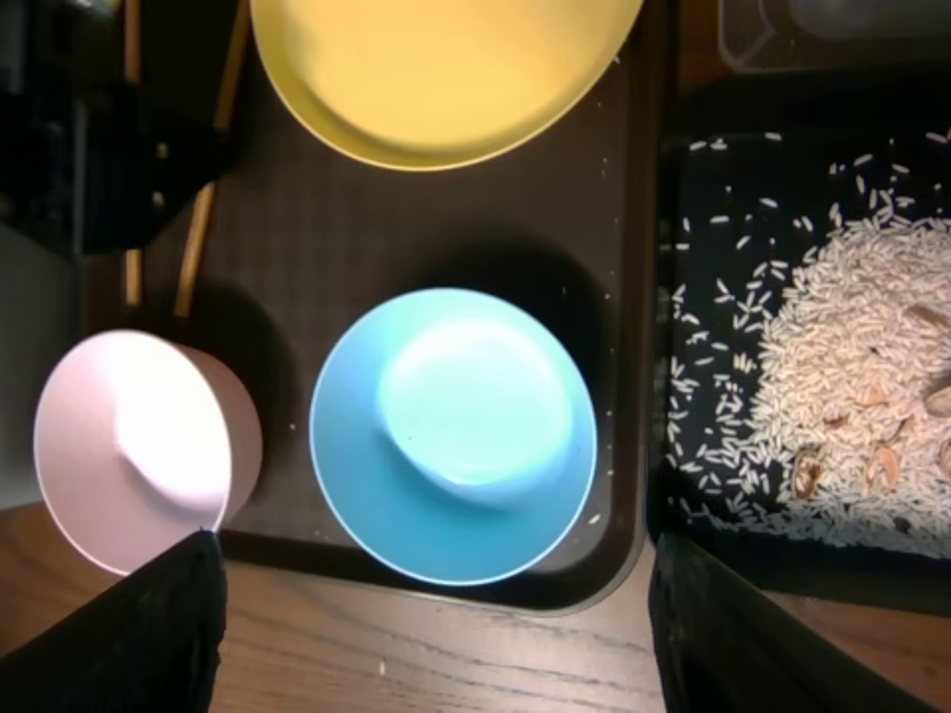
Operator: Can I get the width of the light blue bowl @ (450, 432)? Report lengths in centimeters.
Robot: 12.2 centimeters
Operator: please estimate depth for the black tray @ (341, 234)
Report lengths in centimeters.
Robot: 32.0 centimeters
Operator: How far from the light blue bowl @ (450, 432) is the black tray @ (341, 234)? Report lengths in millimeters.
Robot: 111 millimeters
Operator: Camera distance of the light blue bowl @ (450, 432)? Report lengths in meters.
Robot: 0.301 meters
